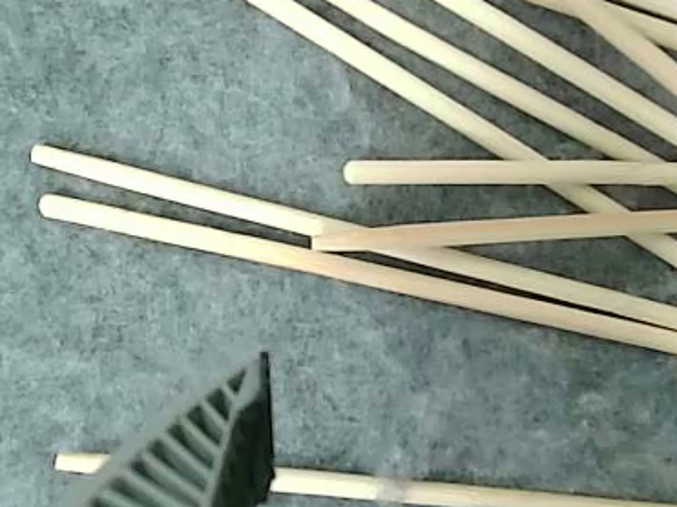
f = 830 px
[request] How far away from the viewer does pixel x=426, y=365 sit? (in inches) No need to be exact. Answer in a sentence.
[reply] The distance between the lens and pixel x=426, y=365 is 8 in.
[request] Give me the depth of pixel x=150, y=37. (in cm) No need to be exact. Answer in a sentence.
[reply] In camera coordinates, pixel x=150, y=37 has a depth of 18 cm.
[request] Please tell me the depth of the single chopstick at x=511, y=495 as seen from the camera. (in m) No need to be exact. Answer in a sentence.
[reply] The single chopstick at x=511, y=495 sits 0.20 m from the camera.
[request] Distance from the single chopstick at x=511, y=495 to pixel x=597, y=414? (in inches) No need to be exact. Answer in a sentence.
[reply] The 3D distance between pixel x=597, y=414 and the single chopstick at x=511, y=495 comes to 1 in.
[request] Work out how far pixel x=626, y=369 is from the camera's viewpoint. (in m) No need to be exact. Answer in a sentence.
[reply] From the lens, pixel x=626, y=369 is about 0.19 m away.
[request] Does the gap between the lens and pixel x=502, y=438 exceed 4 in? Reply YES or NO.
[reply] YES
